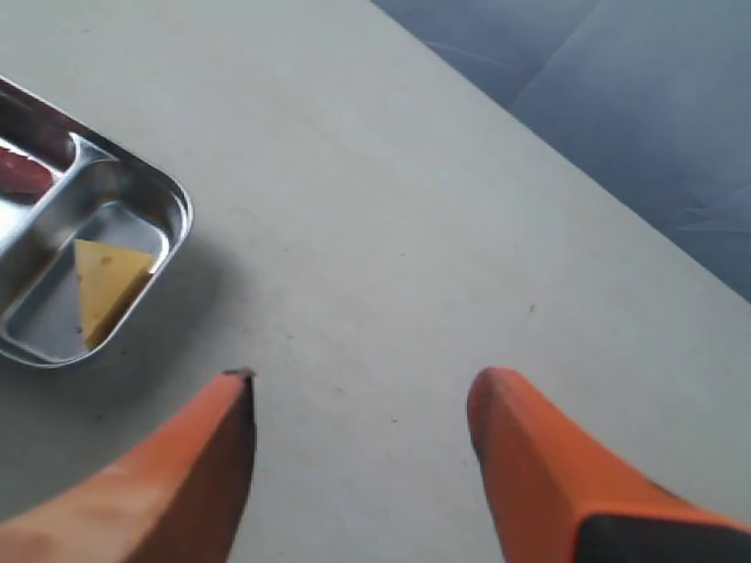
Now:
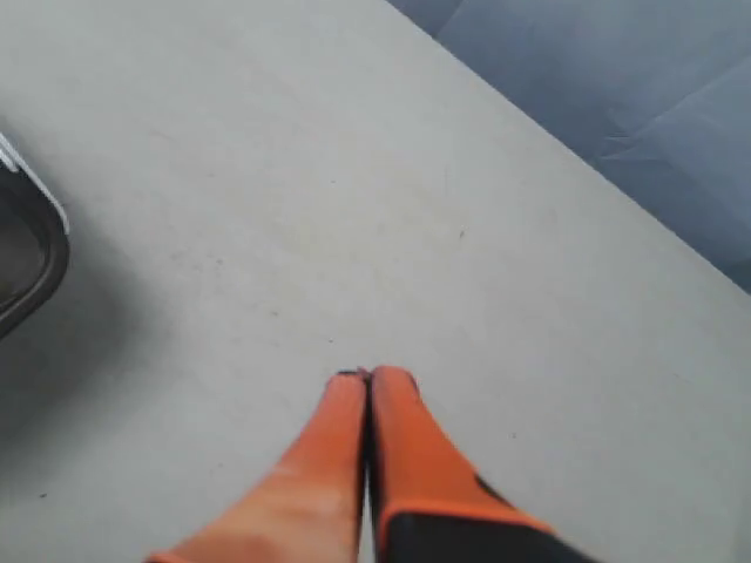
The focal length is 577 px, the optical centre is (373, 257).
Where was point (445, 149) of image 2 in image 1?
[516, 221]
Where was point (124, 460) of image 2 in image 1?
hidden
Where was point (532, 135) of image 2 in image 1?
[605, 206]
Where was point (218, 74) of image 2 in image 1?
[296, 150]
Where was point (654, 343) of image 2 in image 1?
[742, 430]
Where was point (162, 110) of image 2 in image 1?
[242, 186]
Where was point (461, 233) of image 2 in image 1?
[533, 309]
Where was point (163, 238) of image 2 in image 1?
[239, 312]
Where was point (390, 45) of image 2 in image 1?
[460, 118]
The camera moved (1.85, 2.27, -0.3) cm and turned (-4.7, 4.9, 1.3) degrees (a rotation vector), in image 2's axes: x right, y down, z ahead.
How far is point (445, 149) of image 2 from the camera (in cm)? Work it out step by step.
In image 1: (516, 221)
Lens distortion: small
Without the rotation = (516, 221) rotated by (4.7, -4.9, -1.3) degrees = (464, 171)
Shift in y = 171 - 149 = 22 px
Pixels from centre = 171 - 257 = -86 px
Depth = (focal length * move down - pixels from centre * move ahead) / shift = (577 * 2.27 - (-86) * (-0.3)) / 22 = (1309.79 - 25.8) / 22 = 1283.99 / 22 = 58.4 cm
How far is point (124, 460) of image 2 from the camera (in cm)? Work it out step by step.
In image 1: hidden, so can't triangulate
Depth ~ 38.4 cm
